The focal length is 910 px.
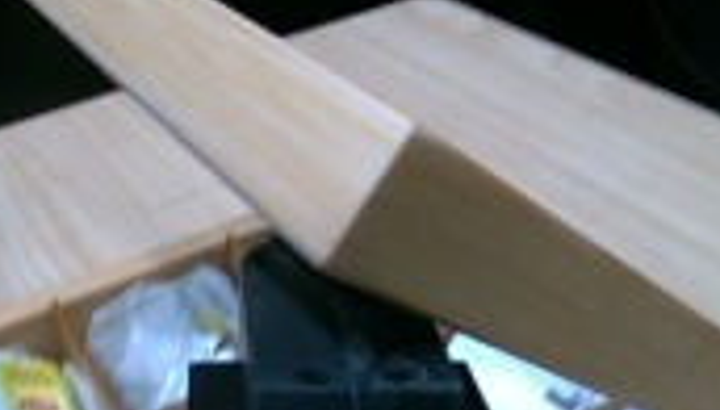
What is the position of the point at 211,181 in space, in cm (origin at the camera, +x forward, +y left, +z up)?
(50.9, 8.5, 1.3)

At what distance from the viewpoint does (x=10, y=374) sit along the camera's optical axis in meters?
0.282

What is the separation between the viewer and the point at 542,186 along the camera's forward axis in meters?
0.495

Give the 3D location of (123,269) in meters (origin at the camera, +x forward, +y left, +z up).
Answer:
(0.319, 0.085, -0.023)

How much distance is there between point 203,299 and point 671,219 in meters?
0.256

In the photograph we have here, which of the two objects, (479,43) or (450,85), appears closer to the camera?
(450,85)

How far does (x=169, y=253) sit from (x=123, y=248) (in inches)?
5.60

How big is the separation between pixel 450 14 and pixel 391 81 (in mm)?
117

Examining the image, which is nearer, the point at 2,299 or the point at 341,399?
the point at 341,399

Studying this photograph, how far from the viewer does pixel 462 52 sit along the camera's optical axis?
2.092 ft

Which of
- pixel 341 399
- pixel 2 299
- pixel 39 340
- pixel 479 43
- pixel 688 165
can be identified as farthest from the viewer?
pixel 479 43

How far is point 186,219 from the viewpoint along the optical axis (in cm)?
47.9

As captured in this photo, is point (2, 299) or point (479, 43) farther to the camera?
point (479, 43)

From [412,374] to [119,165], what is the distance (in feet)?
1.556

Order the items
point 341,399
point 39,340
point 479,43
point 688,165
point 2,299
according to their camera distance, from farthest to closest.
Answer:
point 479,43
point 688,165
point 2,299
point 39,340
point 341,399

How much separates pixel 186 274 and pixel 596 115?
0.316m

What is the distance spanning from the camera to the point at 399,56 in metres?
0.638

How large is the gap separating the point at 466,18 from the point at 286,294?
2.025 feet

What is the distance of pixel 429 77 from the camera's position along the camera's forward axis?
608 mm

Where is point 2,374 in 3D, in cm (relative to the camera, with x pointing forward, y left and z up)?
(27.9, 11.5, -5.5)

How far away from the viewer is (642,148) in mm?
523

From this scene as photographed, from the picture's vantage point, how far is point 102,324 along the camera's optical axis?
308mm

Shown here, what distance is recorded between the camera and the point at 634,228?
46.1 cm
